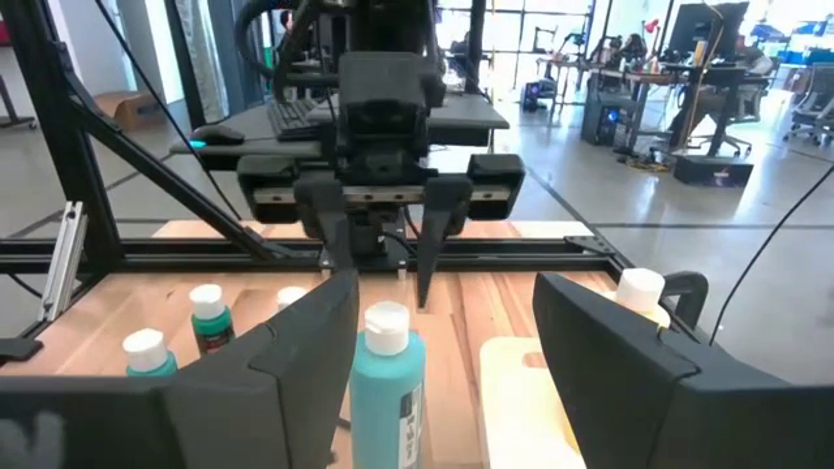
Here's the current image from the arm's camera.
How wide is the white cap seen at (386, 314) from the gripper's point of view, in mm? -> 25
How far does the camera sit from the teal bottle seen at (213, 326), in mm? -> 381
Distance, the teal bottle seen at (213, 326) to the white cap seen at (386, 314), in mm? -> 212
